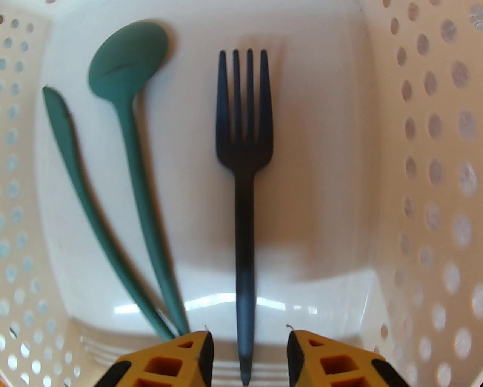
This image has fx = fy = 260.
If the spoon at (128, 59) had been mistakenly moved to exactly where the fork at (245, 154) is, which way would it need to go back in the image, left or right? Left.
A person facing toward the camera: which side of the fork at (245, 154) is the spoon at (128, 59) on for them, right or left? Right.
